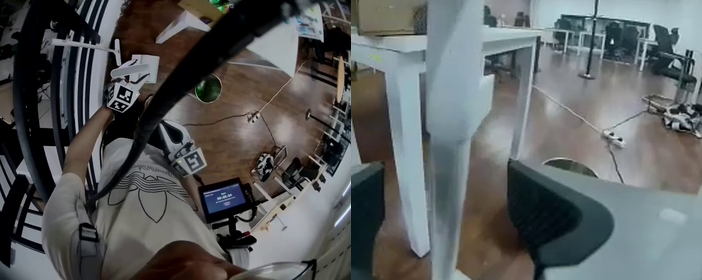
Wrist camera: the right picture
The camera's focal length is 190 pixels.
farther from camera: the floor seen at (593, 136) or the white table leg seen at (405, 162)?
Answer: The floor
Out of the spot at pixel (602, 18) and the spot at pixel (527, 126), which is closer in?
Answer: The spot at pixel (527, 126)
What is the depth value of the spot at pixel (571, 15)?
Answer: ~5.24 m
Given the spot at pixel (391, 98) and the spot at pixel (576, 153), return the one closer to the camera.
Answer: The spot at pixel (391, 98)
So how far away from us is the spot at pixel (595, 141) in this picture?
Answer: ~1.62 m
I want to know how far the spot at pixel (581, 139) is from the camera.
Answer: ~1.61 m
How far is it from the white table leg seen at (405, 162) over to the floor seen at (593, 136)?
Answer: ~1.54 m
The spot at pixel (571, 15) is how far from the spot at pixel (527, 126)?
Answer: ~5.23 m
